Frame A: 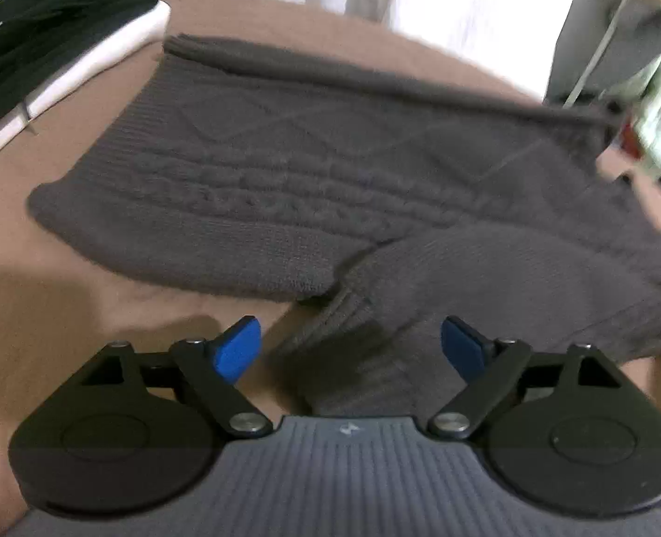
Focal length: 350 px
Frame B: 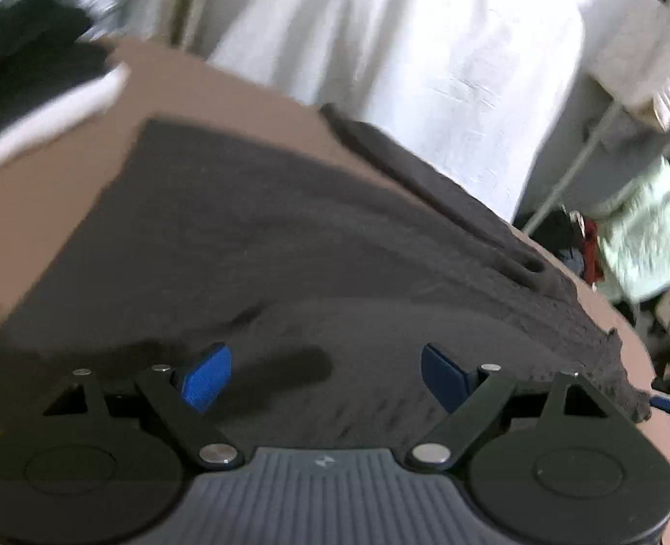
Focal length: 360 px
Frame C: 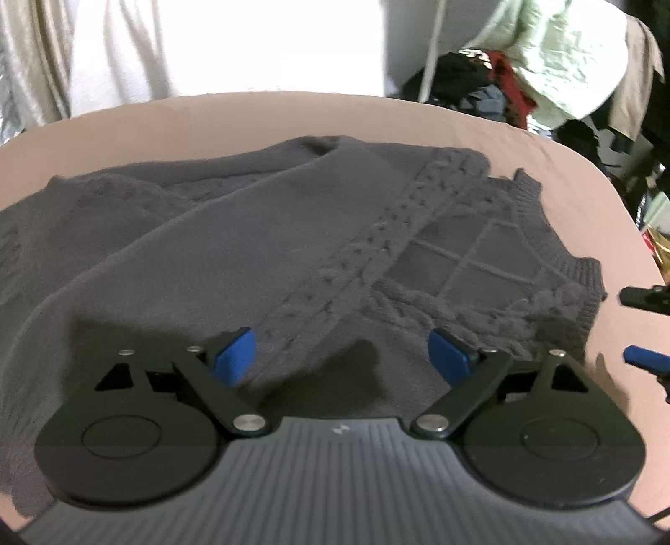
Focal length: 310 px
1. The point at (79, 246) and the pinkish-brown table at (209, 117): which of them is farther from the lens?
the pinkish-brown table at (209, 117)
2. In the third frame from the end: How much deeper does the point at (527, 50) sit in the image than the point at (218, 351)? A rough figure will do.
19 inches
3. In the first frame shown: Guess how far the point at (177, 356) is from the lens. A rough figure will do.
4 inches
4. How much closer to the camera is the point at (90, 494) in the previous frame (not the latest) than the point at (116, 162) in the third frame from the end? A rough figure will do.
8 inches
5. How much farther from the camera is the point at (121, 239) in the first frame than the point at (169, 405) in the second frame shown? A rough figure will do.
5 inches
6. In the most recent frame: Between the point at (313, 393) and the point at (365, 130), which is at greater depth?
the point at (365, 130)
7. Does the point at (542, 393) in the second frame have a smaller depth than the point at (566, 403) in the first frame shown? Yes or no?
no
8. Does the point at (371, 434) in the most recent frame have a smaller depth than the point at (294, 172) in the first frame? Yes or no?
yes
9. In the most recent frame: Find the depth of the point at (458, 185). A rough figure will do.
11 inches
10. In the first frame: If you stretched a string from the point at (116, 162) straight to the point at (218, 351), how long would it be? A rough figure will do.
9 inches
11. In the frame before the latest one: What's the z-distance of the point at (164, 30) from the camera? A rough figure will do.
33 inches
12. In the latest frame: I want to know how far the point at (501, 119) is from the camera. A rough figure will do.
27 inches
